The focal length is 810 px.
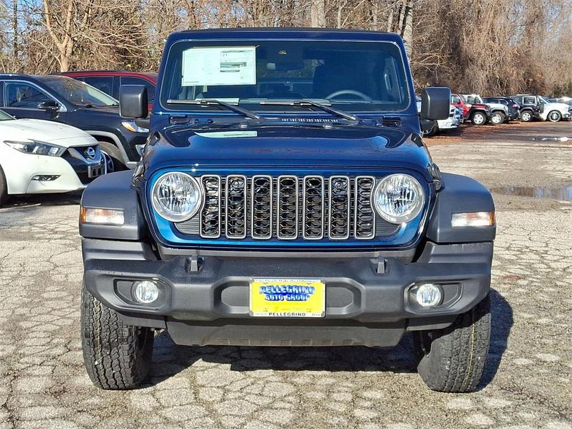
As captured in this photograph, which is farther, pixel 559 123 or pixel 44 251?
pixel 559 123

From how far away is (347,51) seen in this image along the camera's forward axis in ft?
17.4

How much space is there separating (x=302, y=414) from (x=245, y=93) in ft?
6.66

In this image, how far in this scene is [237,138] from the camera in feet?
13.6

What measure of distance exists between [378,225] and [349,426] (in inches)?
38.3

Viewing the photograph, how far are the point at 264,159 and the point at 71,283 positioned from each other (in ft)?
10.8

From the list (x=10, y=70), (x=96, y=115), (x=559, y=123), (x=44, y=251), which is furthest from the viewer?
(x=559, y=123)

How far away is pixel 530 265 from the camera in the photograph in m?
7.38

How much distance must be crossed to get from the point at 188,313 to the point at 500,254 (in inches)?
191

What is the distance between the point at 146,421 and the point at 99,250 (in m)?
0.86

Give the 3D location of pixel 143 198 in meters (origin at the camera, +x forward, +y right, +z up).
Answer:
(3.89, -0.68, 0.08)

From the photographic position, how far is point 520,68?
54375 mm

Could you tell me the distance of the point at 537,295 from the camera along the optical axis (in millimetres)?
6355

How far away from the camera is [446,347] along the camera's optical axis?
4062 mm

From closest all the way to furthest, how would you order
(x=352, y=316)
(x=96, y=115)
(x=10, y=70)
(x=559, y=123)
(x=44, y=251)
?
1. (x=352, y=316)
2. (x=44, y=251)
3. (x=96, y=115)
4. (x=10, y=70)
5. (x=559, y=123)

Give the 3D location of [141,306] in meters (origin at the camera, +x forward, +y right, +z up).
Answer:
(3.68, -0.65, -0.42)

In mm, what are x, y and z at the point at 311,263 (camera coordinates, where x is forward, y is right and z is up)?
(3723, 119, -225)

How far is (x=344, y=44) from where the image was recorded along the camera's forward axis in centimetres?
533

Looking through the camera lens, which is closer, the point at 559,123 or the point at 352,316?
the point at 352,316

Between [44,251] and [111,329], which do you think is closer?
[111,329]

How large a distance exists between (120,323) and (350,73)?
2.26 m

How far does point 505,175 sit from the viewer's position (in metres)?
15.8

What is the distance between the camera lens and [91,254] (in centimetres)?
383
